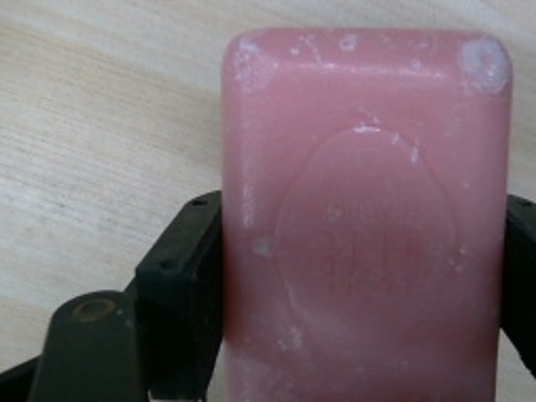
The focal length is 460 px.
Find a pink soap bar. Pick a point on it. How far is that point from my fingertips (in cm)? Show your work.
Where the fingertips would meet: pixel (353, 221), depth: about 11.2 cm
Pink soap bar: pixel (369, 108), depth: about 7.6 cm
Ahead = object depth - fingertip depth = 7.6 - 11.2 = -3.6 cm
Right of the fingertips: about 0.0 cm
Down from the fingertips: about -2.1 cm
Total distance = sqrt(ahead^2 + right^2 + down^2) = sqrt((-3.6)^2 + 0.0^2 + (-2.1)^2) = 4.2 cm
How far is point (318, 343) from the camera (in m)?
0.080
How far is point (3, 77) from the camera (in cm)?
13.6
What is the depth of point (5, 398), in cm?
6.3
